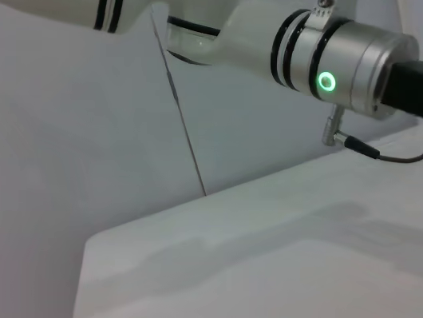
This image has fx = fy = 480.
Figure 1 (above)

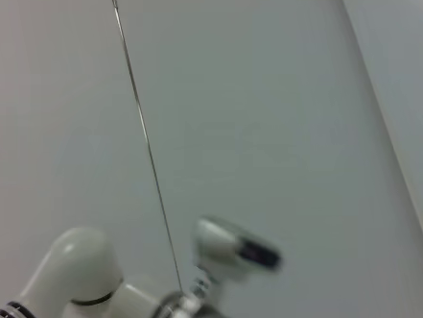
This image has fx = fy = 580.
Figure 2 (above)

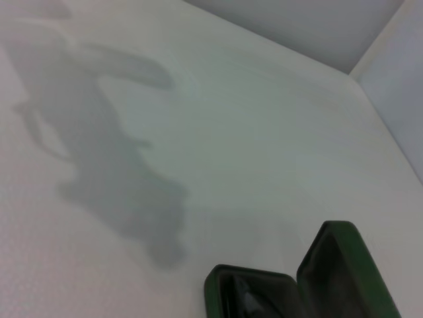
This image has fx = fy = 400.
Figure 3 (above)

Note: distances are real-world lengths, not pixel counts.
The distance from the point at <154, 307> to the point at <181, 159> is 0.138 m.
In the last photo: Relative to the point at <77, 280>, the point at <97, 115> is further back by 0.106 m.
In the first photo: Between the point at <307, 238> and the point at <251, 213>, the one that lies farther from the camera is the point at <251, 213>.
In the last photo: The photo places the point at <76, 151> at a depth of 0.306 m.
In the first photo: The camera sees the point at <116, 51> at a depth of 0.703 m.
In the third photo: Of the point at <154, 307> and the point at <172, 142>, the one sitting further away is the point at <172, 142>.
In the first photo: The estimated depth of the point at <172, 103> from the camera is 0.743 m.
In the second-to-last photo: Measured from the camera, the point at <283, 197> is 0.855 m away.
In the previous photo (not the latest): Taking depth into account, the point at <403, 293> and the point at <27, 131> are 0.585 m apart.
